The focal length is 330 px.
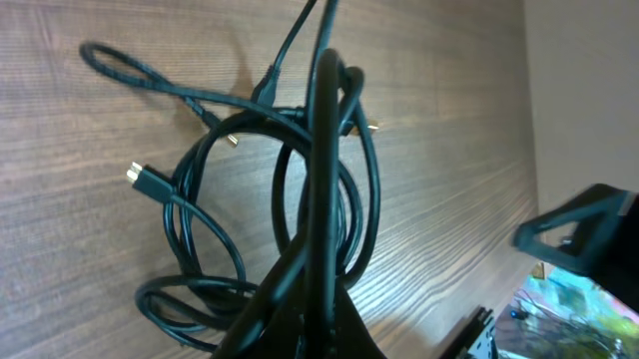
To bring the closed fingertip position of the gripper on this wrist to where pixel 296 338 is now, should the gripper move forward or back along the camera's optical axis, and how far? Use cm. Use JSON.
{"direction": "back", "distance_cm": 3.5}

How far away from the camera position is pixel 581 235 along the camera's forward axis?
0.721 ft

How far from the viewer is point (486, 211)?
588mm

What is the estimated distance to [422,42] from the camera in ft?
1.48

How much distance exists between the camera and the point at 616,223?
215 millimetres

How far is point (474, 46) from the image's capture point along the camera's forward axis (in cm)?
56.3

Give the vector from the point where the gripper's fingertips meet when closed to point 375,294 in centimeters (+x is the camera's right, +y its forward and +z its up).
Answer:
(6.5, 27.9, -9.9)

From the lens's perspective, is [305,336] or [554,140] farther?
[554,140]

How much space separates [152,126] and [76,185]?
58mm

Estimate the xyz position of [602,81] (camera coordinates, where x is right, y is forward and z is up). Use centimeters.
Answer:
(59.1, 67.1, 20.8)

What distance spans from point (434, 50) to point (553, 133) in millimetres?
480

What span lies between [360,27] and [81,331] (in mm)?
365

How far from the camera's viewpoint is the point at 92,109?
19.5cm

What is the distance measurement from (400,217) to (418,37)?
248 mm

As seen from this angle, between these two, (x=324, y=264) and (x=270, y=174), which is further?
(x=270, y=174)

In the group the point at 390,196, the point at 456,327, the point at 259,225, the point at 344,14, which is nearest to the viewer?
the point at 259,225

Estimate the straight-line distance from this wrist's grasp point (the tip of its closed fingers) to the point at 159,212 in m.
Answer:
0.17

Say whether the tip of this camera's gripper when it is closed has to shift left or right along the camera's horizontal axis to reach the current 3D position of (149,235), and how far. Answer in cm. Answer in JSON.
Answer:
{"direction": "left", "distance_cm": 11.3}

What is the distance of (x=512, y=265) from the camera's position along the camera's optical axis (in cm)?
67.9

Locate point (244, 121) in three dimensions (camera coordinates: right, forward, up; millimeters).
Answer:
(-36, 154, 28)

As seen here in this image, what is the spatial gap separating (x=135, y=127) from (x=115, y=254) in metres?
0.08

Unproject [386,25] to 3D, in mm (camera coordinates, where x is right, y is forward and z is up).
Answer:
(82, 395, 190)

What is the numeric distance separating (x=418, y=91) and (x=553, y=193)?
568 mm

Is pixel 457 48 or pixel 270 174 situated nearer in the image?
pixel 270 174

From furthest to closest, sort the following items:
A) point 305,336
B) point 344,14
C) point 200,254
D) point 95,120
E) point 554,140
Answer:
point 554,140 → point 344,14 → point 200,254 → point 95,120 → point 305,336

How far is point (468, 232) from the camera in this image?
1.771 feet

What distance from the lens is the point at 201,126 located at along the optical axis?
239 mm
